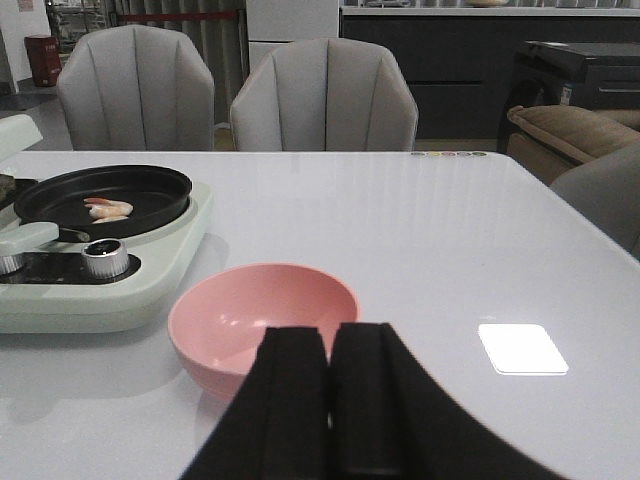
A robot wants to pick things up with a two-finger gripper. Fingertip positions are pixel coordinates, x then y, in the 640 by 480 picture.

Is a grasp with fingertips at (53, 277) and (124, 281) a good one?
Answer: No

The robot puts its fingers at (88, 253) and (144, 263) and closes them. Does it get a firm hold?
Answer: Yes

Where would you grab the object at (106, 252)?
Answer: [[68, 271], [142, 257]]

